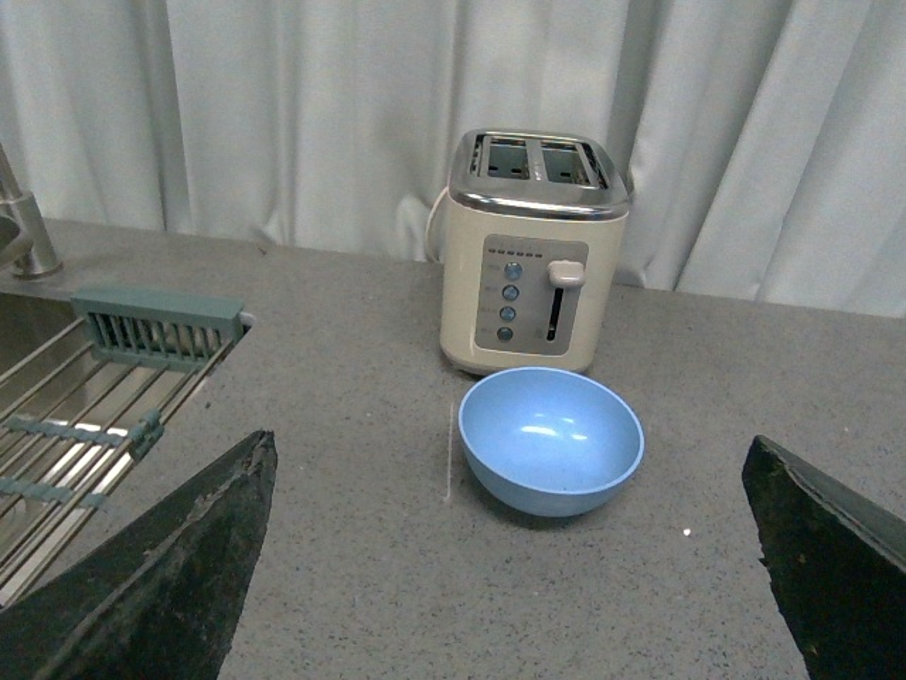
Query: Which side of the fingers is the blue bowl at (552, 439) on, and how far over?
Options: 2.9 inches to the left | 2.9 inches to the right
Result: 2.9 inches to the right
Query: Determine the axial distance between the fingertips and the blue bowl.
Options: 11.3 inches | 5.7 inches | 8.0 inches
Result: 11.3 inches
